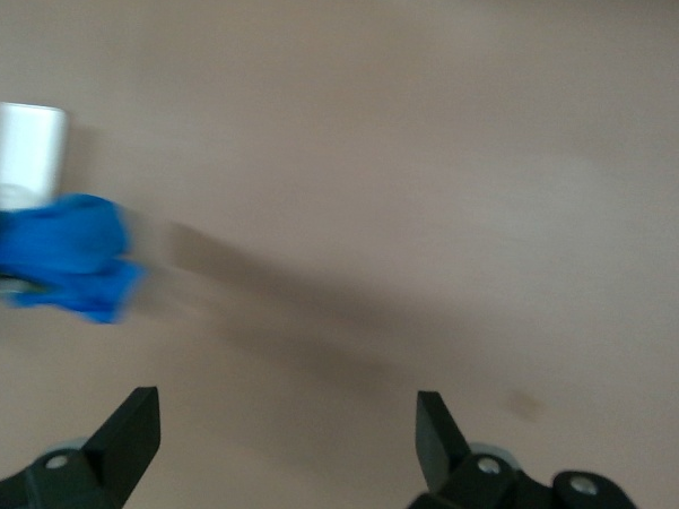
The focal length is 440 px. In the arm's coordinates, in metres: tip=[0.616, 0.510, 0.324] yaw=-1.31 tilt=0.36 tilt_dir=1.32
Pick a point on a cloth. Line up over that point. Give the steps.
Cloth: pixel (64, 246)
Spot straight below the gripper: (403, 309)
Offset right in the picture ≈ -0.280 m
Offset up in the picture ≈ 0.069 m
Picture right, in the arm's axes = (cos(yaw), sin(yaw)) = (cos(-1.31), sin(-1.31)) = (0.258, -0.966)
Picture up, in the arm's axes = (-sin(yaw), cos(yaw)) = (0.966, 0.258)
Move = offset right × picture right + offset up × picture up = -0.280 × (0.258, -0.966) + 0.069 × (0.966, 0.258) = (-0.006, 0.288) m
Target = tip + move = (0.616, 0.510) + (-0.006, 0.288) = (0.610, 0.798) m
Length of the move = √((-0.006)² + 0.288²) = 0.288 m
Lined up before moving (within 0.02 m)? 0.288 ≥ 0.02, so no
